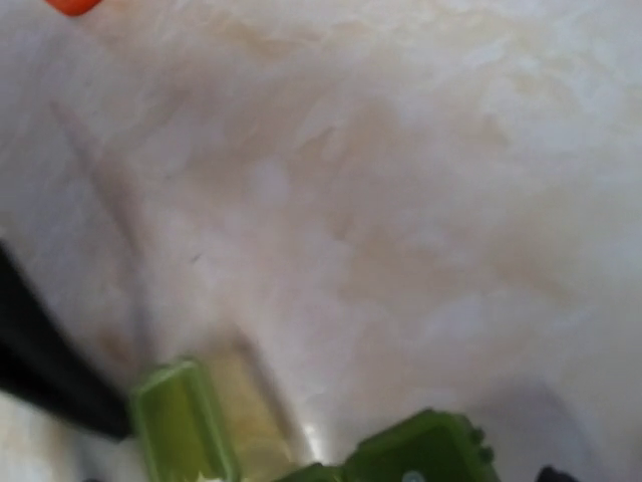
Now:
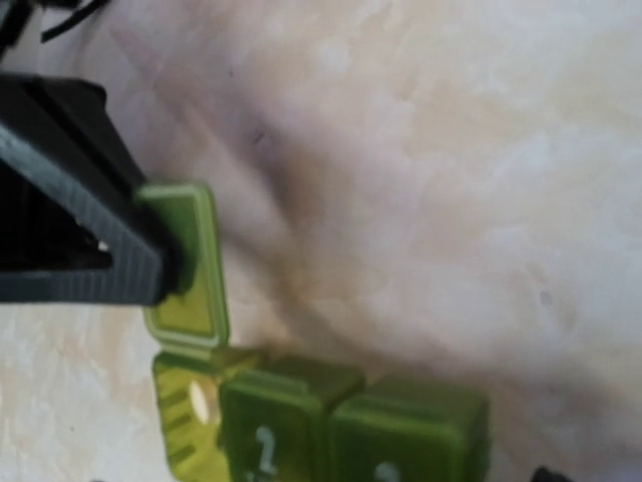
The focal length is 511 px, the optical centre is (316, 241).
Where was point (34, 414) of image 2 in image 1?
out of view
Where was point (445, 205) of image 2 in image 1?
[378, 357]
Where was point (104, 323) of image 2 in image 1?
[49, 427]
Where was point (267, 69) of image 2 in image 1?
[205, 182]
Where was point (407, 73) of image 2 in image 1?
[345, 211]
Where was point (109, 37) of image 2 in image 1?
[45, 110]
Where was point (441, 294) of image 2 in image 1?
hidden
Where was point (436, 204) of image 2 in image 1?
[370, 355]
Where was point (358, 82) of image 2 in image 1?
[296, 213]
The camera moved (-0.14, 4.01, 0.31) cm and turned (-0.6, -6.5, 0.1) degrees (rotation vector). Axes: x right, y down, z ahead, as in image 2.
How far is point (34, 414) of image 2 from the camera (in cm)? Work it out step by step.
In image 1: out of view, so can't triangulate
Depth ≈ 20.6 cm
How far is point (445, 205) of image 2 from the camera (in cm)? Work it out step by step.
In image 1: (378, 357)
Lens distortion: small
Corrected for the turn = (378, 357) rotated by (0.6, 6.5, -0.1) degrees = (438, 354)
Disparity in y = 354 - 205 = 149 px
Pixels from centre = 354 - 241 = 113 px
Depth = (focal length · move down - pixels from centre · move ahead) / disparity = (511 · 4.01 - 113 · 0.31) / 149 = (2049.11 - 35.03) / 149 = 2014.08 / 149 = 13.5 cm
